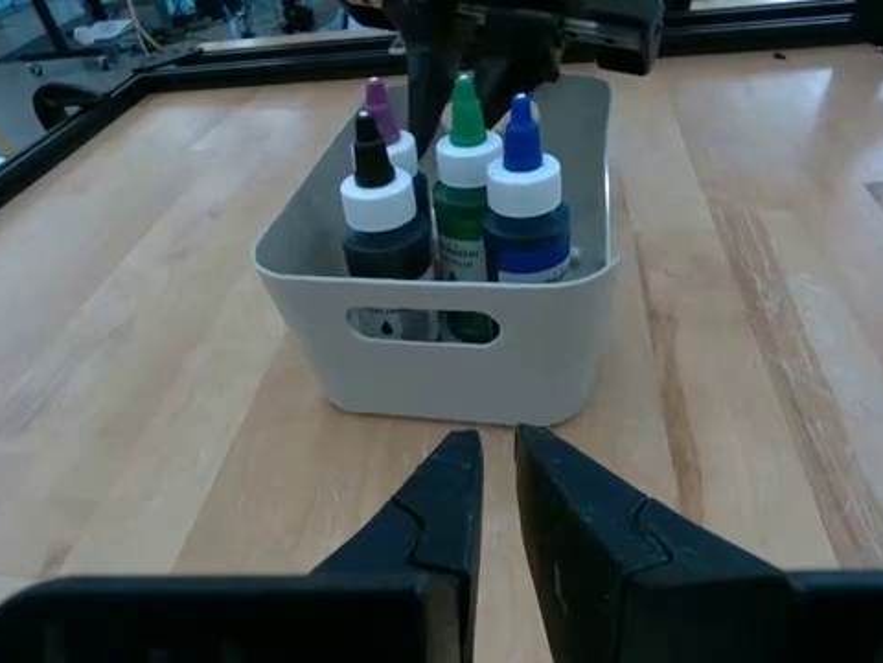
### In the direction the gripper is pointing, how far off is the small green bottle? I need it in centimetres.
14.2

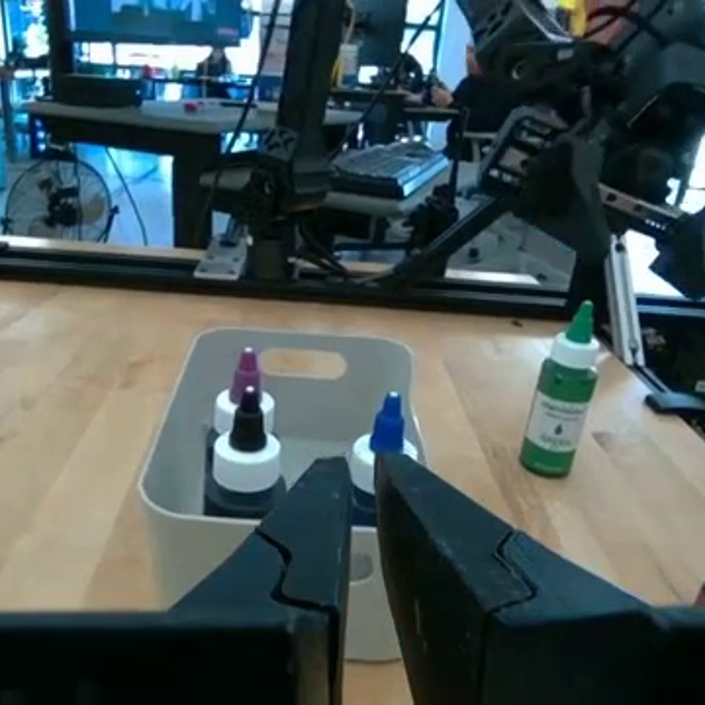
### In the direction the gripper is pointing, how far off is the green bottle? I need it in centimetres.
28.2

